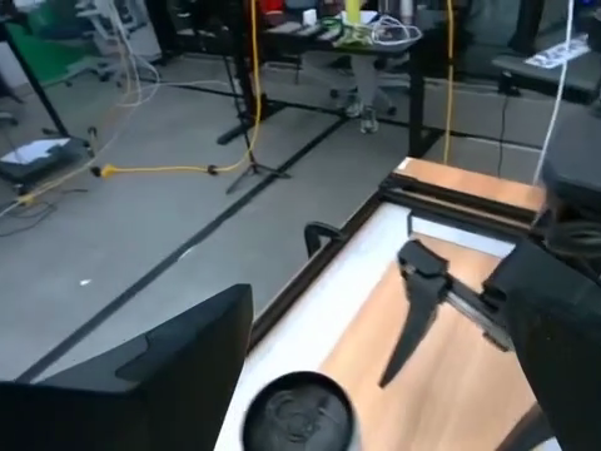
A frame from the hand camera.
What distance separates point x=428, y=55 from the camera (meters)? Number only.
2.166

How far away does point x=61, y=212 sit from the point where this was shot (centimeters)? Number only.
260.1

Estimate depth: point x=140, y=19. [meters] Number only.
4.293

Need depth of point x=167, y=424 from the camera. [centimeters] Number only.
6.7

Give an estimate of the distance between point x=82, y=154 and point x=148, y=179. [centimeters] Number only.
75.1

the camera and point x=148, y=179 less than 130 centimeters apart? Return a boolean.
false

